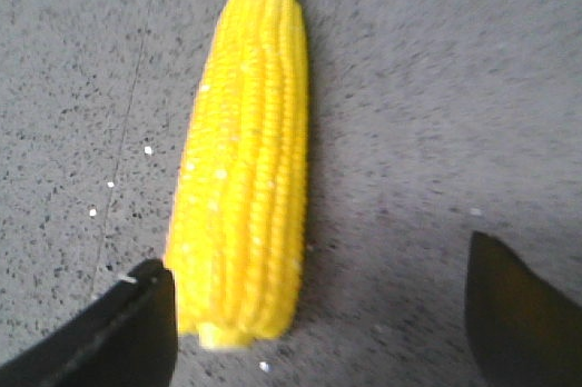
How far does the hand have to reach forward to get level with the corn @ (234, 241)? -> Something like 7 cm.
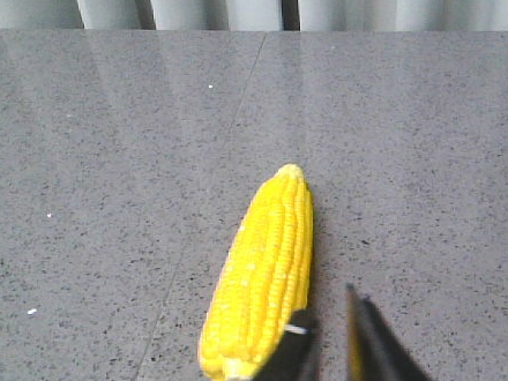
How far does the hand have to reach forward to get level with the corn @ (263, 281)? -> Something like 17 cm.
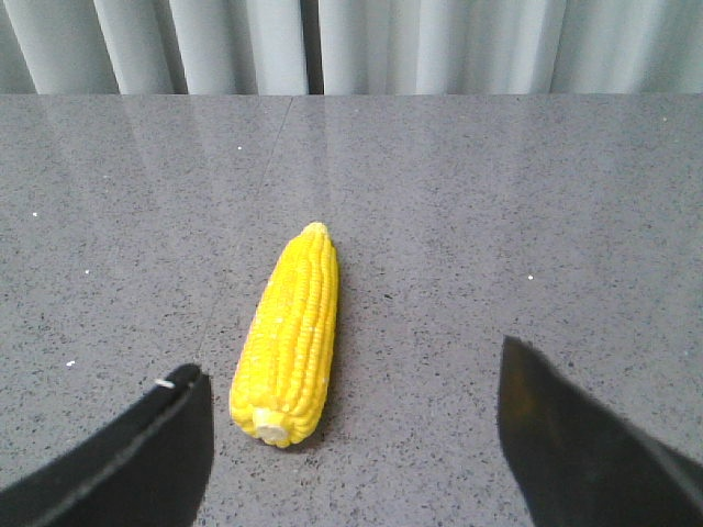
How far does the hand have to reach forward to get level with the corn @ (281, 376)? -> Something like 14 cm.
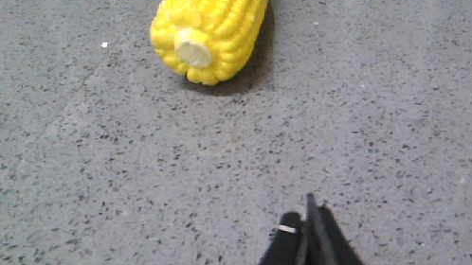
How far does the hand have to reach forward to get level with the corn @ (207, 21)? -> Something like 12 cm.
